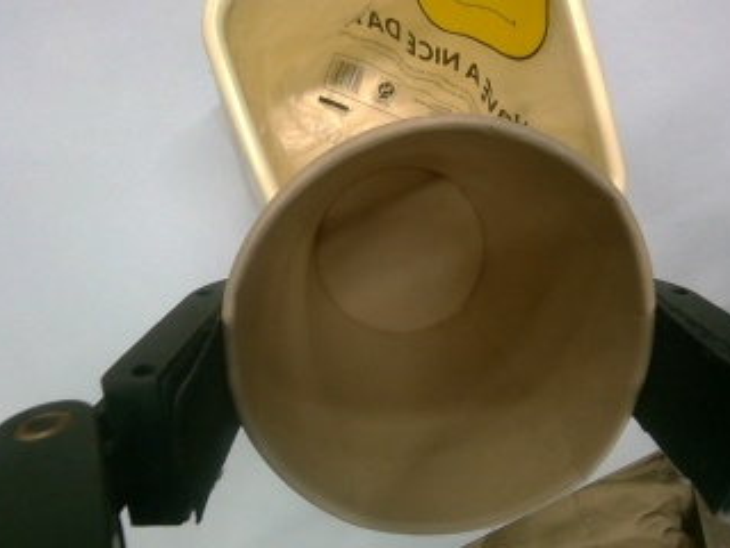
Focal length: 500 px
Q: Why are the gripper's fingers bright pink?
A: They aren't pink; they're black.
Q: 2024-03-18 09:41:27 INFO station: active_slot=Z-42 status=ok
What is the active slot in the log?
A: Z-42
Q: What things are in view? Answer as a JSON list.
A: ["paper cup", "clear plastic container with yellow print", "black gripper fingers", "brown crumpled material"]
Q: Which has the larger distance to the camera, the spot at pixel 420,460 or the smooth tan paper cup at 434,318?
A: The smooth tan paper cup at 434,318
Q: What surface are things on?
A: A plain, pale white surface
